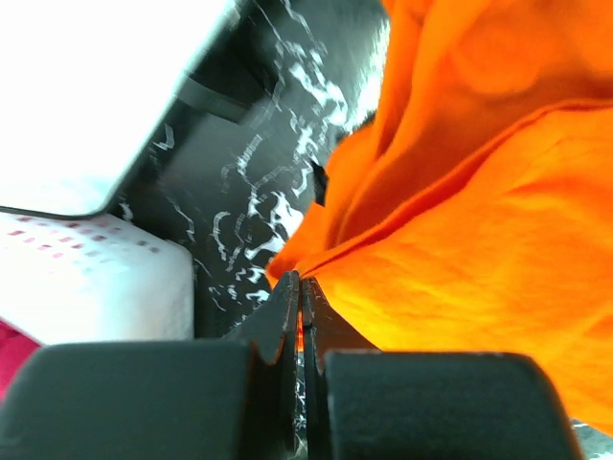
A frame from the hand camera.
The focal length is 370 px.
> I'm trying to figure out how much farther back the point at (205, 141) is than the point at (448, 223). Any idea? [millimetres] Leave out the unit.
44
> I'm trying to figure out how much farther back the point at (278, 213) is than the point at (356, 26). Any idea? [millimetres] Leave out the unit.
66
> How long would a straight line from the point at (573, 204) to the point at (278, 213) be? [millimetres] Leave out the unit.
136
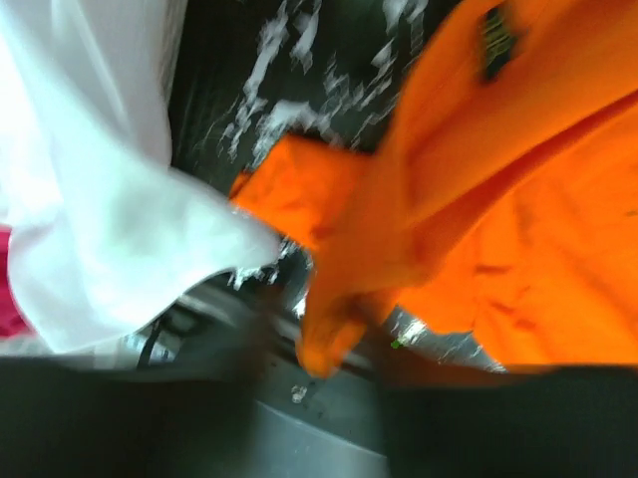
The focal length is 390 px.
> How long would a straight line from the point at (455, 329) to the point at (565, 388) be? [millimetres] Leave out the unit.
237
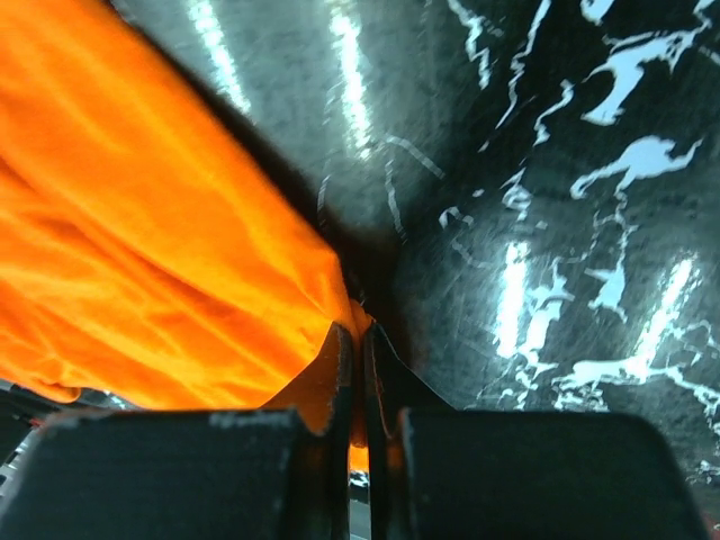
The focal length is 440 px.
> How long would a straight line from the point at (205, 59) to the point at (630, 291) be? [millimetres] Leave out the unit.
123
